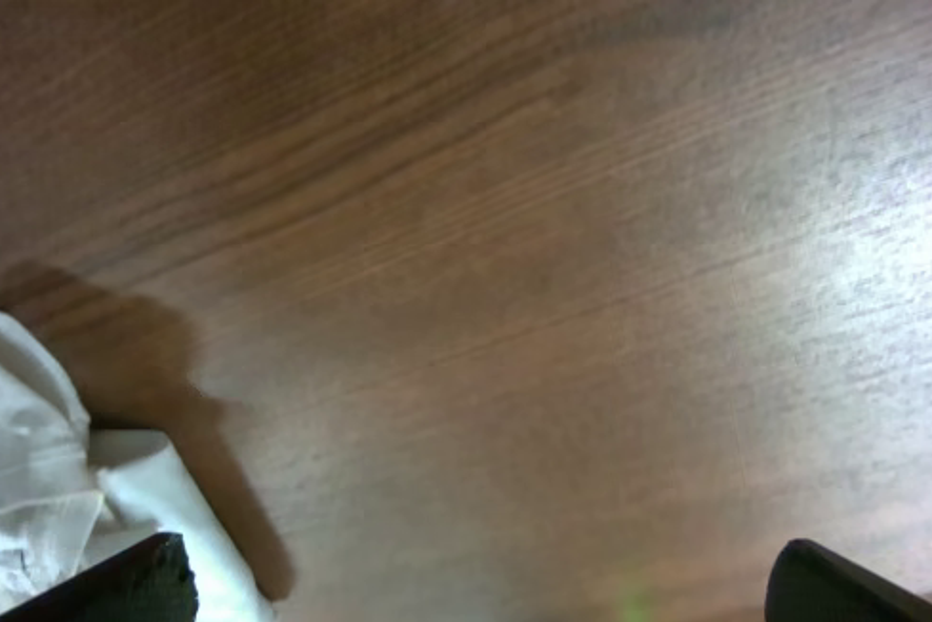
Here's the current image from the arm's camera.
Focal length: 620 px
the white garment at 10,487 ahead of fingertips along the gripper's pointing direction: 14 cm
the white garment at 10,487 L/R of the gripper: left
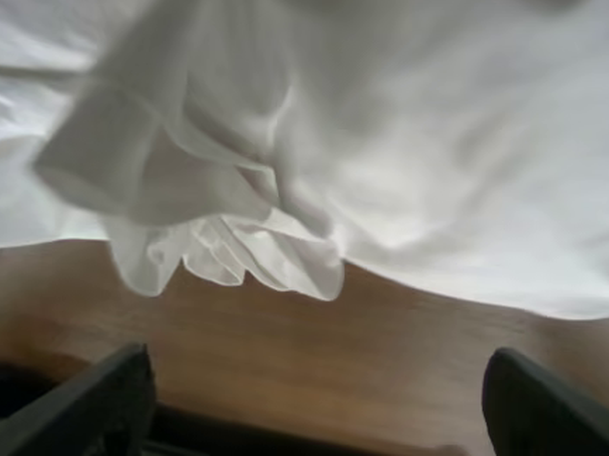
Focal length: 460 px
the white fabric at 436,133 ahead of fingertips along the gripper's pointing direction: 9 cm
the white fabric at 436,133 L/R of the gripper: right
